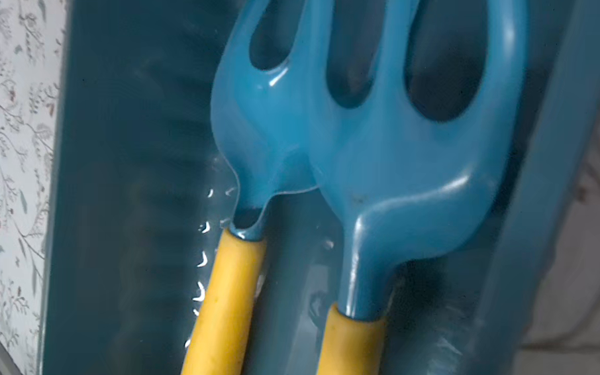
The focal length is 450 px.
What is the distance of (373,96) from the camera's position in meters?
0.12

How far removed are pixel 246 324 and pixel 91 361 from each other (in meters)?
0.07

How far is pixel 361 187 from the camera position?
0.375ft

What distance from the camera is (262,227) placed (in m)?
0.16

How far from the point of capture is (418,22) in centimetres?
12.7

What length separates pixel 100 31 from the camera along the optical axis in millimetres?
159

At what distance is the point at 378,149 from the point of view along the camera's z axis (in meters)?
0.11

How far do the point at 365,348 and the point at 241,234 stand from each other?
5.9 cm

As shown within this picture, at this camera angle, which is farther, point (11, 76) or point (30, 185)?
point (11, 76)

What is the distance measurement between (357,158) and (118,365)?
0.13 metres

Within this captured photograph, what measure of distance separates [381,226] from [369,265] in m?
0.01

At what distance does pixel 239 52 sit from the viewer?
14.9cm

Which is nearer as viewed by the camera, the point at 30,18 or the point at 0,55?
the point at 30,18

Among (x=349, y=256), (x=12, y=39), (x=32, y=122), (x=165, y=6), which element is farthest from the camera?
(x=12, y=39)

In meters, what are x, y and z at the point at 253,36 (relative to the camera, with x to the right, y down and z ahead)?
(-0.015, -0.045, 0.152)

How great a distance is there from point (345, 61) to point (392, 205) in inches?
2.08

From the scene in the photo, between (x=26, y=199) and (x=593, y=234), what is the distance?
17.18 inches

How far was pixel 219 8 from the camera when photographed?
17.4cm

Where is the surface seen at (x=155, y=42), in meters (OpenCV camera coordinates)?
(-0.051, -0.047, 0.169)

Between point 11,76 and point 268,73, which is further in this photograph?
point 11,76

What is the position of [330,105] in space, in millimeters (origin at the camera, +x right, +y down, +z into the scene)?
(9, -20, 125)

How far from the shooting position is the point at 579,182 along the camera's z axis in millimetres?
108

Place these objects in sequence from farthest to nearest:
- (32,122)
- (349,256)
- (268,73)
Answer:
(32,122), (268,73), (349,256)
